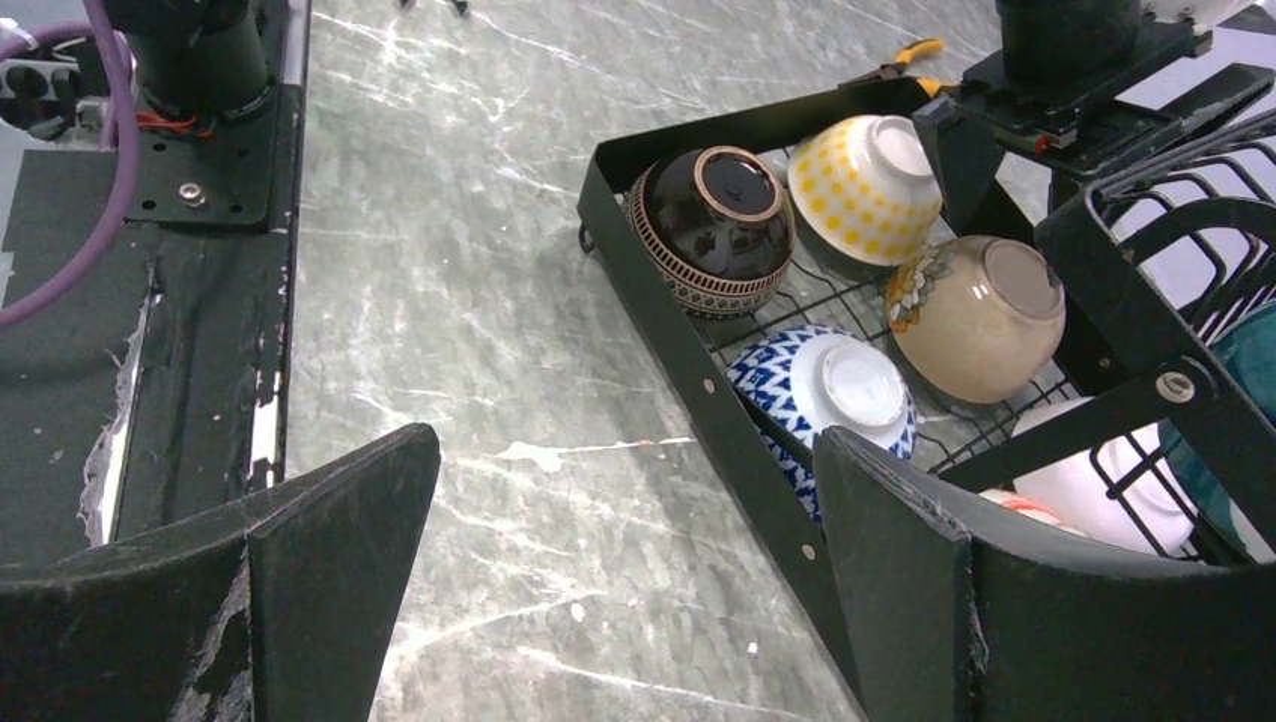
the brown bowl @ (x=706, y=202) grasp width	8.4 cm
real distance the blue-patterned bowl @ (x=813, y=375) to the beige flowered bowl @ (x=972, y=292)	13.9 cm
shallower of the blue-patterned bowl @ (x=813, y=375) and the yellow bowl @ (x=865, y=196)	The blue-patterned bowl
the beige flowered bowl @ (x=972, y=292) z distance from camera	40.0 cm
